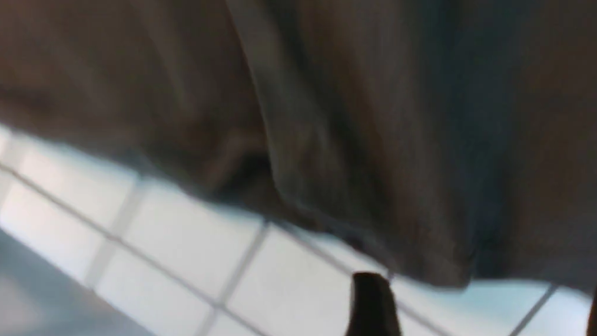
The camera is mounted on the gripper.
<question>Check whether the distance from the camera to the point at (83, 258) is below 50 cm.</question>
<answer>Yes</answer>
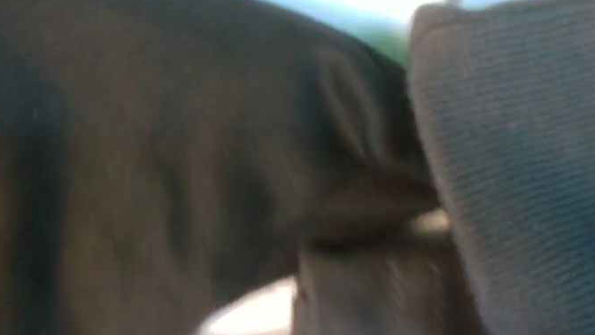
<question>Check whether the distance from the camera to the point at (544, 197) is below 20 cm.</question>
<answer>Yes</answer>
